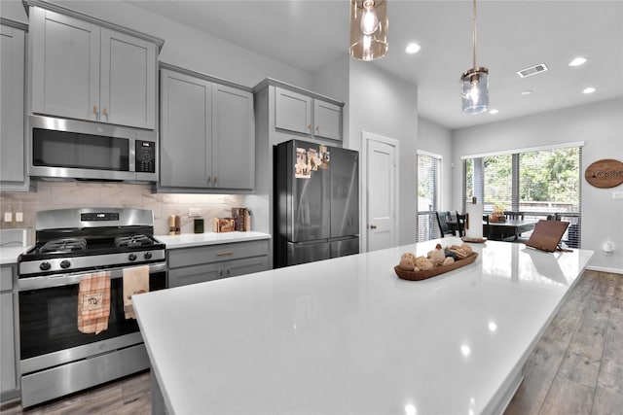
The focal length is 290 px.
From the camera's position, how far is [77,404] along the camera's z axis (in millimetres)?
1753

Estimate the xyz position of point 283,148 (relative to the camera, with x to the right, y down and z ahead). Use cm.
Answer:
(-27, -58, 280)

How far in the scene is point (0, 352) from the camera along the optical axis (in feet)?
5.48

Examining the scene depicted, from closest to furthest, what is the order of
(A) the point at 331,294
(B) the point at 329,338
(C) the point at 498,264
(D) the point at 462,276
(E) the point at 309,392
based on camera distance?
(E) the point at 309,392 → (B) the point at 329,338 → (A) the point at 331,294 → (D) the point at 462,276 → (C) the point at 498,264

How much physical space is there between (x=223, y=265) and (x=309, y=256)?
79cm

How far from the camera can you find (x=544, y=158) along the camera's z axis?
222 inches

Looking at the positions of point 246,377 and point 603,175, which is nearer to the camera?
point 246,377

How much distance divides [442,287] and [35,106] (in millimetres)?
2638

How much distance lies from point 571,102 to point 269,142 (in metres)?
5.53

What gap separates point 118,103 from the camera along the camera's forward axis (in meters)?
2.19

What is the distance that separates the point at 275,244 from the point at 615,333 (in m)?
3.21

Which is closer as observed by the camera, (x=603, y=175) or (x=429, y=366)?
(x=429, y=366)

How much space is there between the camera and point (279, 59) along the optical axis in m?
3.59

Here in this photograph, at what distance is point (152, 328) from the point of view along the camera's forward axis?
75cm

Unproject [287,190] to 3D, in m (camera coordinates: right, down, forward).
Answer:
(-0.22, -0.16, 2.72)

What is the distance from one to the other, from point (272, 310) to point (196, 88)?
2.44 meters

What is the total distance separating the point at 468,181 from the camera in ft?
22.1

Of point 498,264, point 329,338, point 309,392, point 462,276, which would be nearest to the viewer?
point 309,392

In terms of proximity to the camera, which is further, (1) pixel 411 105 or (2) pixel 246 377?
(1) pixel 411 105

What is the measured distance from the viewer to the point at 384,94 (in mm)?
3850

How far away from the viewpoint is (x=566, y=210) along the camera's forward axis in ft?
17.7

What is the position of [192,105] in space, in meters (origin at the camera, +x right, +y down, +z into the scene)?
(-1.08, -0.93, 2.62)

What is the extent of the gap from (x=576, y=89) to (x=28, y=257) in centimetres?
673
